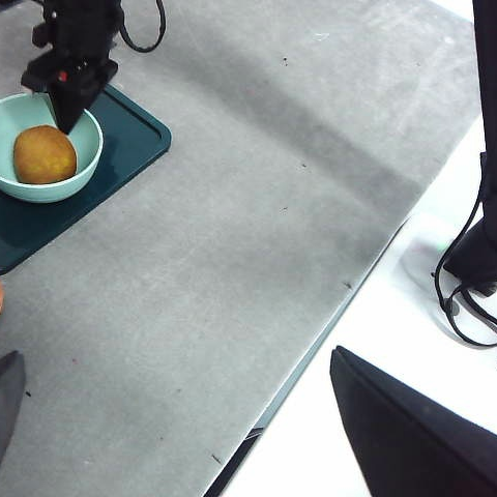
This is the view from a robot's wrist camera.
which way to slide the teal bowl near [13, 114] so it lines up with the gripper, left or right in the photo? right
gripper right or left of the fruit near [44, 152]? right
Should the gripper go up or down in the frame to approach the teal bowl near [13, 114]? up
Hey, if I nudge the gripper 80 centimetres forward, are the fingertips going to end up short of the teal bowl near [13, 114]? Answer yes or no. no
